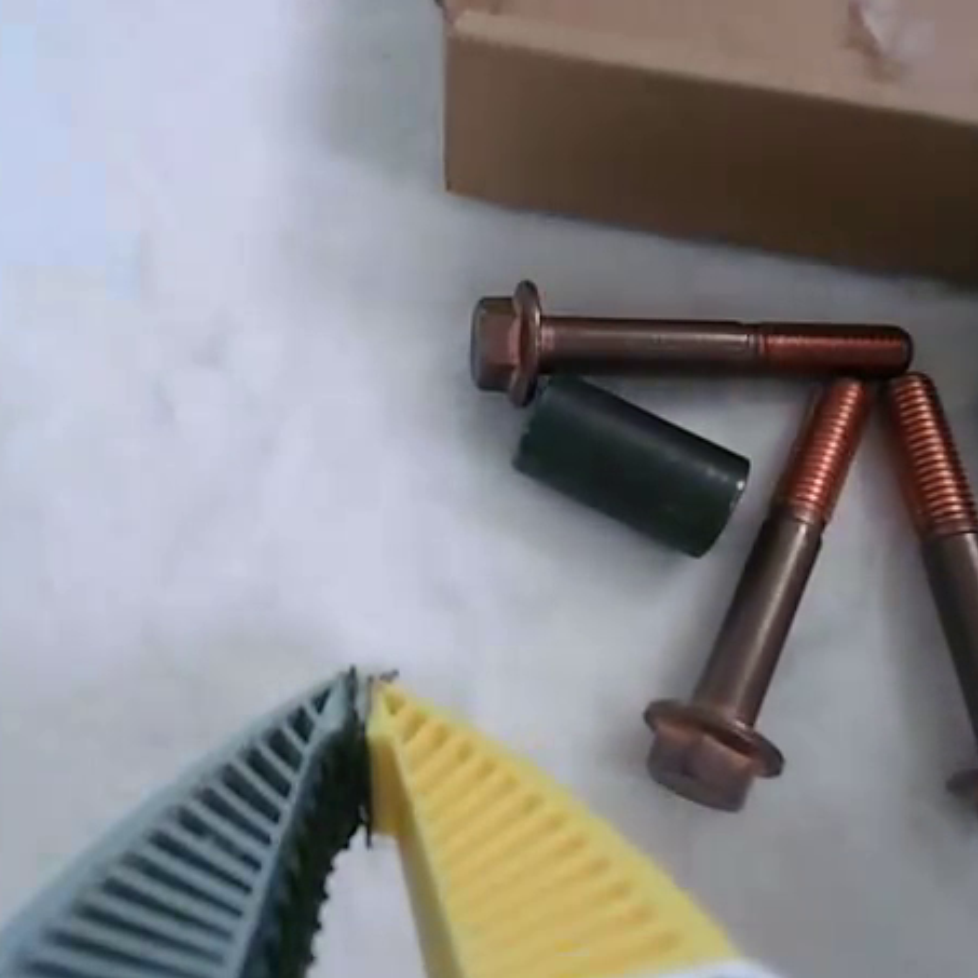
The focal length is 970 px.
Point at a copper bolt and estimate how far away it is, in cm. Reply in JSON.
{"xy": [519, 344], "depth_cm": 16.0}
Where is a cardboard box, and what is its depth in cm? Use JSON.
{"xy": [698, 113], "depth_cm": 15.1}
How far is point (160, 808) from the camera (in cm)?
10.0
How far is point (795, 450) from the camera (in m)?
0.17
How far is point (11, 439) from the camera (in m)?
0.17
